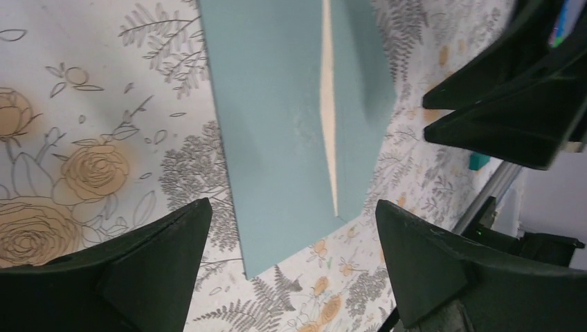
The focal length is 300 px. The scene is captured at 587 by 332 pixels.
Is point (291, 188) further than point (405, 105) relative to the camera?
No

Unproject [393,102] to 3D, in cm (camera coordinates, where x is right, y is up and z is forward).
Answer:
(9.7, 6.5, 29.1)

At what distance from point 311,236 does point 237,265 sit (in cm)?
7.1

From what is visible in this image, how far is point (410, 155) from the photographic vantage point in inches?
13.21

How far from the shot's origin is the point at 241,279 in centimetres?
21.6

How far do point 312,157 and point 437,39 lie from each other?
0.689ft

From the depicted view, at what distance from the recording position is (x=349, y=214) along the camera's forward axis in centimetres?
28.4

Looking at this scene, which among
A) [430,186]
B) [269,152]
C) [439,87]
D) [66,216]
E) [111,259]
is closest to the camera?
[111,259]

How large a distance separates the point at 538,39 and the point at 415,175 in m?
0.177

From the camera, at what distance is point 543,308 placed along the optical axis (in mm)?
51

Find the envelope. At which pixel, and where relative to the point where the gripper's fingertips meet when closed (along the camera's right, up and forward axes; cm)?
(277, 124), offset (-1.0, 4.9, 5.6)

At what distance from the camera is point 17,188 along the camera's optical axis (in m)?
0.125

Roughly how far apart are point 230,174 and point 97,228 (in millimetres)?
76

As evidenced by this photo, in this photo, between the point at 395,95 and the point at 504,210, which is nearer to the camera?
the point at 395,95

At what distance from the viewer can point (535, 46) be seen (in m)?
0.216

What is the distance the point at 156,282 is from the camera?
3.67 inches

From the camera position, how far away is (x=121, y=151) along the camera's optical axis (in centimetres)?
14.8

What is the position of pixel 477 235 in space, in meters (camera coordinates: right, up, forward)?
(0.317, -0.115, 0.511)

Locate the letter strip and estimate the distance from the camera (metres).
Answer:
(328, 117), 0.236 metres
